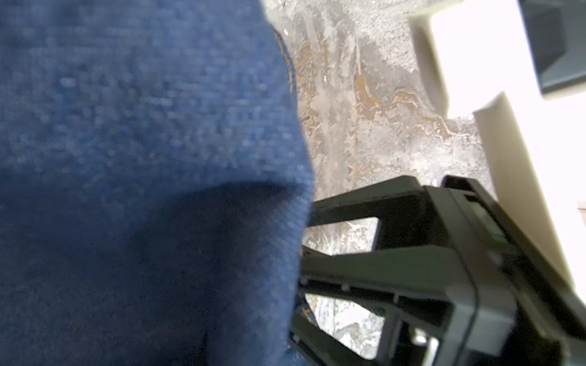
real distance the surface at (435, 218) to the surface at (582, 351) (millimetres)	53
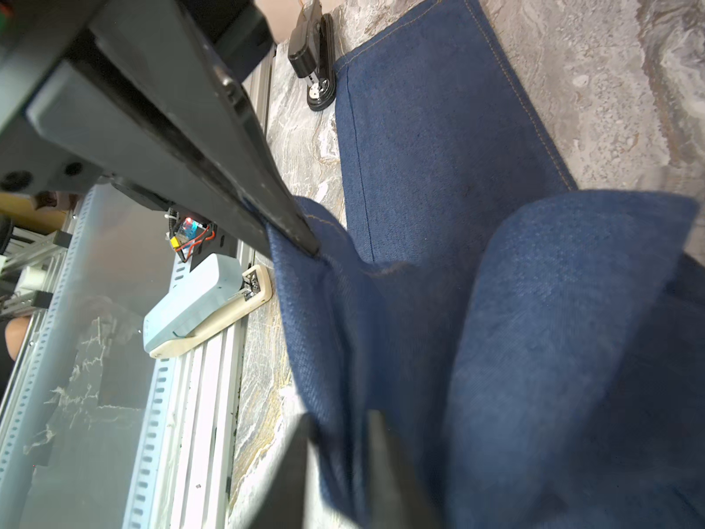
real distance the surface at (258, 282) to the surface at (512, 103) (millimetres)	279
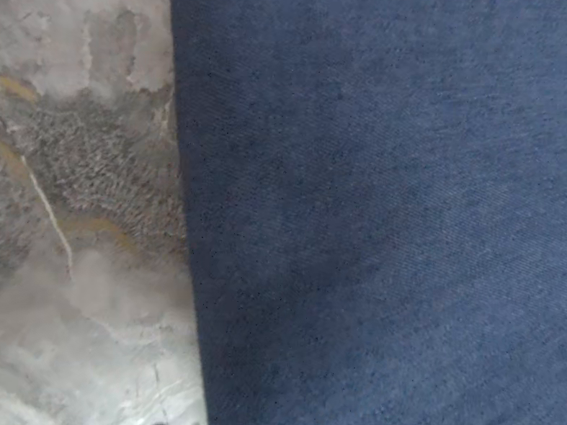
real distance the surface at (312, 246) to the surface at (259, 5) (millimetres)	66
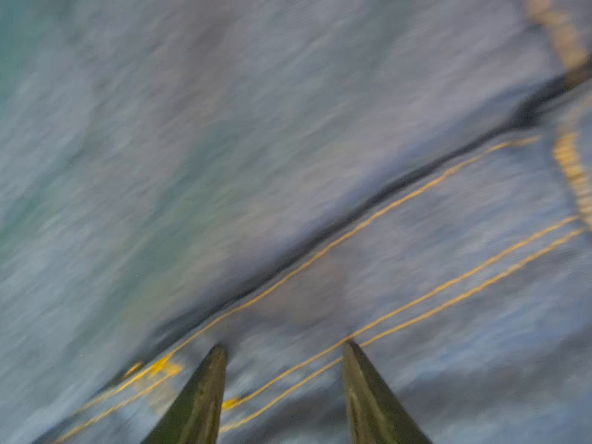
real distance the surface at (469, 375) to the surface at (8, 30) (millimetres)	206
